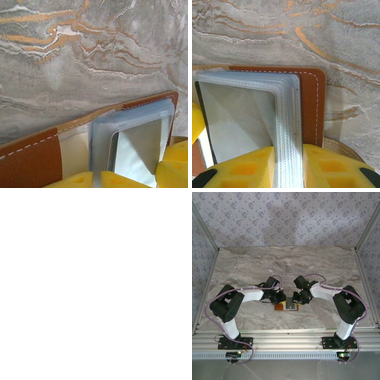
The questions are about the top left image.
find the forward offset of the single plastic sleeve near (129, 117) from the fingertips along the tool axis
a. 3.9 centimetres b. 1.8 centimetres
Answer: b.
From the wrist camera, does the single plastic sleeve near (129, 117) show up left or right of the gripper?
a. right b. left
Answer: a.
